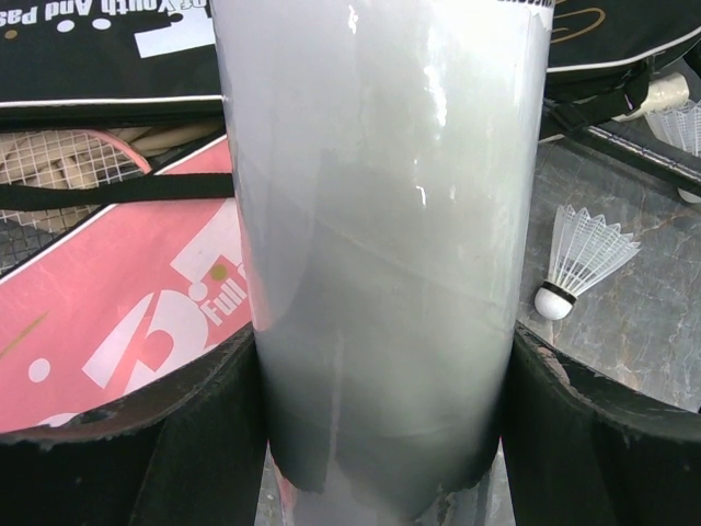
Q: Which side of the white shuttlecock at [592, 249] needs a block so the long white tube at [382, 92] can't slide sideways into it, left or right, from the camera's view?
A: left
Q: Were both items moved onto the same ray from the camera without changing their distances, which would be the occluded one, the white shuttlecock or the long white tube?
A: the white shuttlecock
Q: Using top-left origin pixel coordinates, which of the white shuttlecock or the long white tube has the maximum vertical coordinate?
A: the white shuttlecock
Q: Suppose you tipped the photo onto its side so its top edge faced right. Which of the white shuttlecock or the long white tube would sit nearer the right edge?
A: the long white tube
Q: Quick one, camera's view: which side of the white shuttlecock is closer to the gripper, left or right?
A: left
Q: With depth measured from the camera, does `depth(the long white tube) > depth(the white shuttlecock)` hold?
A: no
